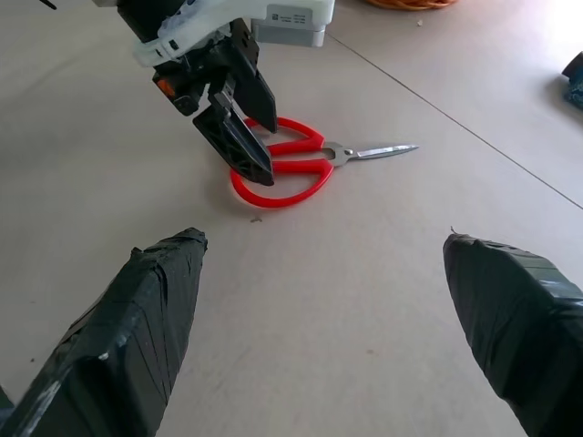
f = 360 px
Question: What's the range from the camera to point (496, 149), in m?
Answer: 0.309 m

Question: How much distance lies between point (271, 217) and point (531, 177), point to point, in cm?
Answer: 22.1 cm

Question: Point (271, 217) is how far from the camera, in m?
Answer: 0.254 m

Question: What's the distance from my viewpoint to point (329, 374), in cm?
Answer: 20.7 cm

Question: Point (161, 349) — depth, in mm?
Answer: 70 mm

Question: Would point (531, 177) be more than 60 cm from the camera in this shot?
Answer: No

